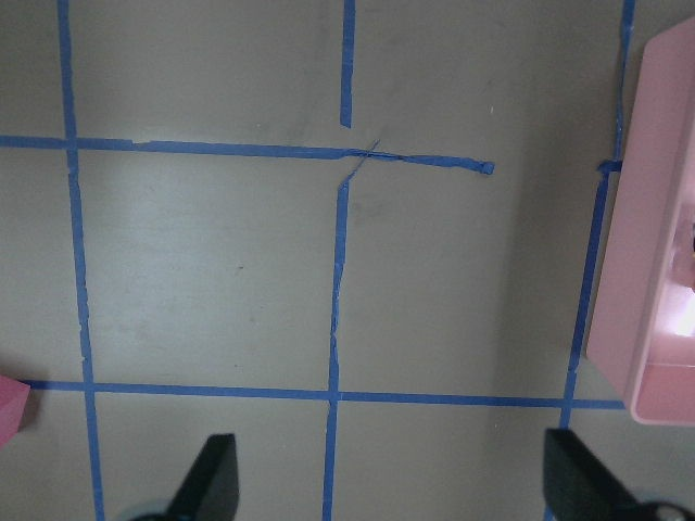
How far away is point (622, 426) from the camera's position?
521 millimetres

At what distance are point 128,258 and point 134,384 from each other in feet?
0.431

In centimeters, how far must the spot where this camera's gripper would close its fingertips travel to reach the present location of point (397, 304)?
33.0

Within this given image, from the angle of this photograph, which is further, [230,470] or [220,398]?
[220,398]

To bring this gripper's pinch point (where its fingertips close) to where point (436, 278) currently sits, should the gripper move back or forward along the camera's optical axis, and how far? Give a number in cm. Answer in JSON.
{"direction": "forward", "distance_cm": 32.2}

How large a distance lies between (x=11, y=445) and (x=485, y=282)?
51.8 cm

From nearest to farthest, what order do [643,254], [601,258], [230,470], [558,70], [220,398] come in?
[230,470] < [643,254] < [558,70] < [601,258] < [220,398]

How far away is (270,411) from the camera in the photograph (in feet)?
1.687

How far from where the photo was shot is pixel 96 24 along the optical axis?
428 millimetres

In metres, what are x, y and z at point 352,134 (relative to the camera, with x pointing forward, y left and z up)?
(0.450, 0.002, 0.110)

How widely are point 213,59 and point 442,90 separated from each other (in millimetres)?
202

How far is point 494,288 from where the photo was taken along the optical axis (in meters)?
0.484

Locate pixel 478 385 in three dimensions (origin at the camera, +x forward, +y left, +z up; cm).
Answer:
(50.8, -12.6, -13.1)

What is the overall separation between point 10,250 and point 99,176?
116mm

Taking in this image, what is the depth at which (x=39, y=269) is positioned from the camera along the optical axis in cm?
47.9

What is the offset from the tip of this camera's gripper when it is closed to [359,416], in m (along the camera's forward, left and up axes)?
(0.356, 0.005, -0.104)

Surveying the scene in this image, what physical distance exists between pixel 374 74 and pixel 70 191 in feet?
0.975

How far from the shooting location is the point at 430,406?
51.3cm

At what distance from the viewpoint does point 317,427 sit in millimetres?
518

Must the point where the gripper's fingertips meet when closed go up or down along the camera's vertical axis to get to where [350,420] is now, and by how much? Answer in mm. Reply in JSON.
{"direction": "down", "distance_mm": 108}

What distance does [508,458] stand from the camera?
0.528m

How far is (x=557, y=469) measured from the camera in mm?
136

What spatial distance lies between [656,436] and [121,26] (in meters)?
0.653

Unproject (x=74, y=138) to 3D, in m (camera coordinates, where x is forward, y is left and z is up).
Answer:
(0.450, 0.252, 0.107)

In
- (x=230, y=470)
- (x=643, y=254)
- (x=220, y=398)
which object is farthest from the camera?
(x=220, y=398)

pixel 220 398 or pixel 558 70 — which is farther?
pixel 220 398

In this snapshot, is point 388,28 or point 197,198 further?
point 197,198
